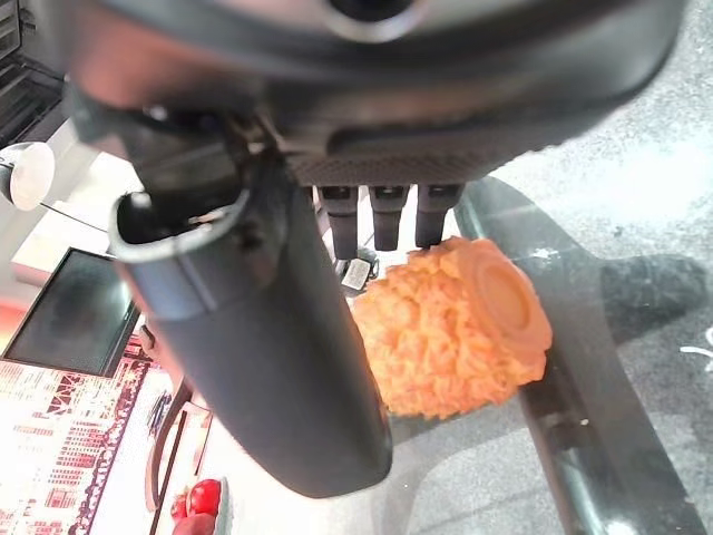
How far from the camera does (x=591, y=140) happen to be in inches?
6.28

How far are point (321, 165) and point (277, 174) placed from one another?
0.61 inches

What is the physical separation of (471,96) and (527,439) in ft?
0.483

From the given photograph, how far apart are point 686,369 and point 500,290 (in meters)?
0.060

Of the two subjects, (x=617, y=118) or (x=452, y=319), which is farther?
(x=617, y=118)

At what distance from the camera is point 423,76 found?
4.5 centimetres

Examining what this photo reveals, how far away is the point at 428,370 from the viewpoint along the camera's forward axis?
0.368 ft

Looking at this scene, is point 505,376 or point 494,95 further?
point 505,376

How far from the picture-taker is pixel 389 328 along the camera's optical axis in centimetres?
11.8

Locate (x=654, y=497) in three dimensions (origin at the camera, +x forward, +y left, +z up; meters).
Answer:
(0.104, -0.094, -0.068)

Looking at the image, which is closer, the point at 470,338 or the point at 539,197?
the point at 470,338

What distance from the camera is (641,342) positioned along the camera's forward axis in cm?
11.9

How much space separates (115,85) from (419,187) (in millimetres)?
91

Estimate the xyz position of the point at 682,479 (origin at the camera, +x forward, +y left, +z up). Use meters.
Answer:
(0.099, -0.099, -0.059)

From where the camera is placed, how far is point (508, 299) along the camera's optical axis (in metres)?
0.121

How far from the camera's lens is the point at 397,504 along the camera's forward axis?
194mm

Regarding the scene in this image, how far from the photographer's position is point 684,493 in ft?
0.321

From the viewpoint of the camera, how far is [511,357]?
10.9 centimetres

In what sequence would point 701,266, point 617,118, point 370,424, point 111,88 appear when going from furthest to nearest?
point 617,118, point 701,266, point 370,424, point 111,88

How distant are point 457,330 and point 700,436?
7.6cm

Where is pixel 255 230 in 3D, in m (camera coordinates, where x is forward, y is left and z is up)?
(0.049, 0.014, 0.007)

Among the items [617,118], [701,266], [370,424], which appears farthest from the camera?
[617,118]

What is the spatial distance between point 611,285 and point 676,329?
0.088 feet
